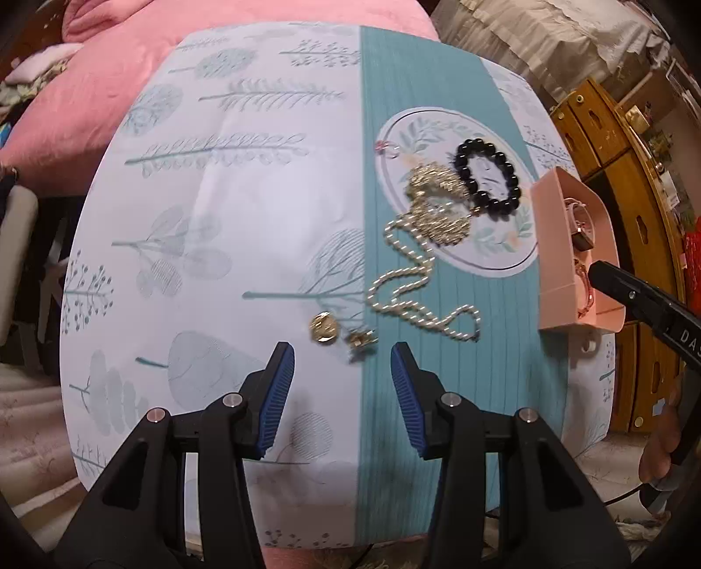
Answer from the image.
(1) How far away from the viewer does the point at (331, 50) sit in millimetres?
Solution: 273
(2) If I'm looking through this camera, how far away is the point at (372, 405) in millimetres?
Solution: 176
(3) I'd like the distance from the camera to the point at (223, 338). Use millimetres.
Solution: 173
